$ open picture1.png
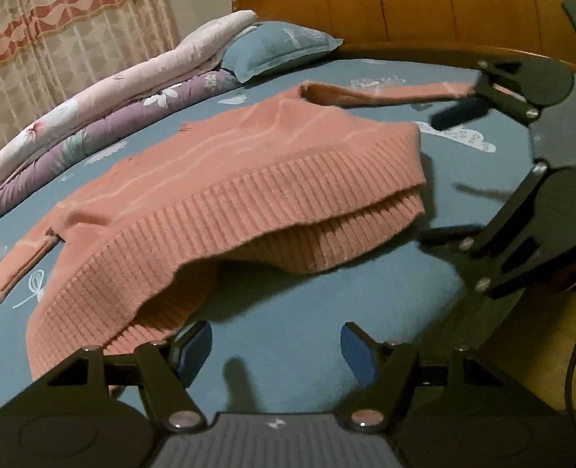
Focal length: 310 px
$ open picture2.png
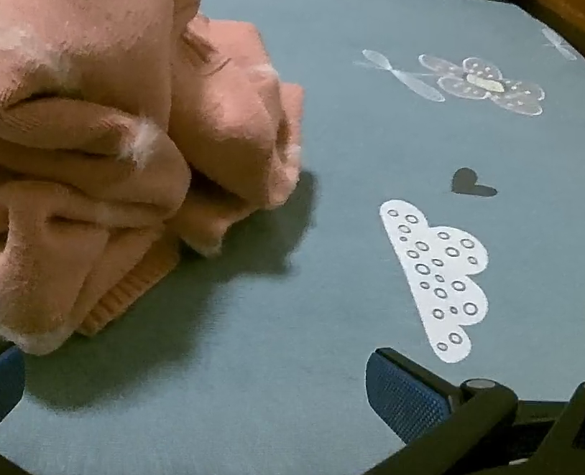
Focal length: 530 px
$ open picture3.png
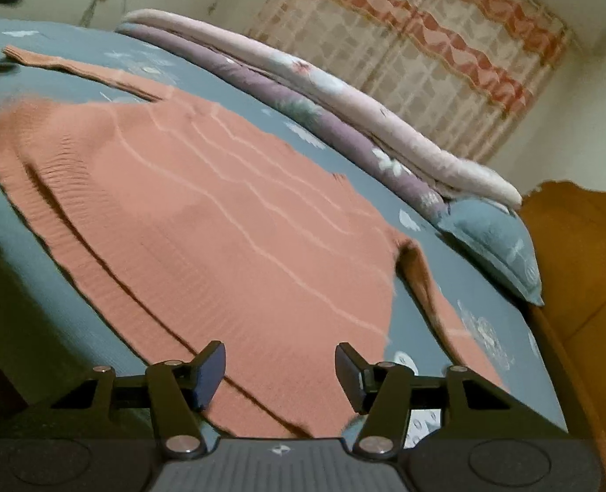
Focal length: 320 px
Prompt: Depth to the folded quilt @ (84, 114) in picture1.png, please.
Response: approximately 78.7cm

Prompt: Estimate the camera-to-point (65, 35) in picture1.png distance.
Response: approximately 154.1cm

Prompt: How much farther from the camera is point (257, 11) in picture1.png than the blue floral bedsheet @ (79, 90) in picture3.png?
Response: 94.7cm

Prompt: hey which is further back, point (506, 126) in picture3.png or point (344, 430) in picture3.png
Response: point (506, 126) in picture3.png

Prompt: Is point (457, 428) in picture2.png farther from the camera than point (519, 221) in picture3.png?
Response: no

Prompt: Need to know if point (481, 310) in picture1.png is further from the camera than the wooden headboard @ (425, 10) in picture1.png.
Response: no

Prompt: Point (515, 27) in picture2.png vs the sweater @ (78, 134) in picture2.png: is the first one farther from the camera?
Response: yes

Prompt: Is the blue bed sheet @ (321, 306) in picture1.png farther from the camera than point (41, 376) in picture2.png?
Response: no

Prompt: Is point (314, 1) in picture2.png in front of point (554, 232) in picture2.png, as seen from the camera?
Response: no

